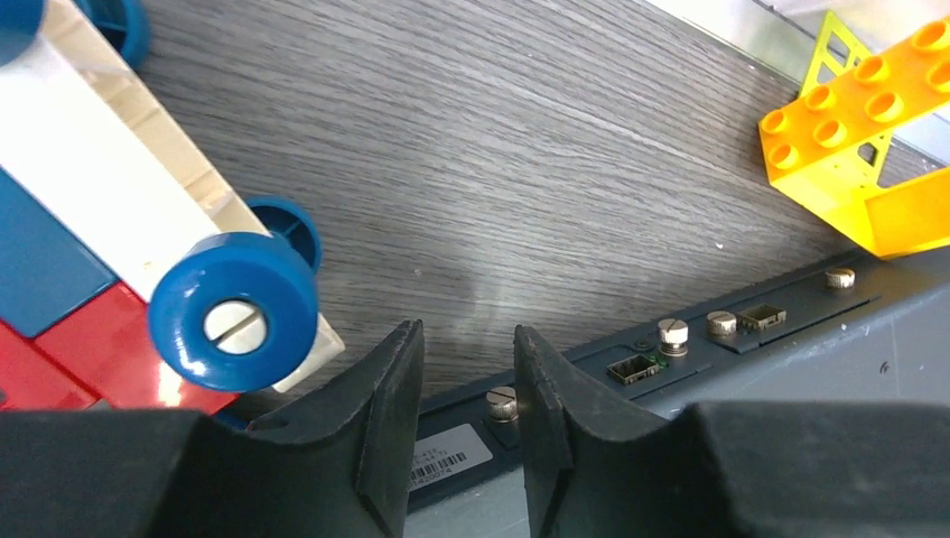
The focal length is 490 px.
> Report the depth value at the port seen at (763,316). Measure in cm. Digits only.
18.2
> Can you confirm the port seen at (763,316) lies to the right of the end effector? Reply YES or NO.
YES
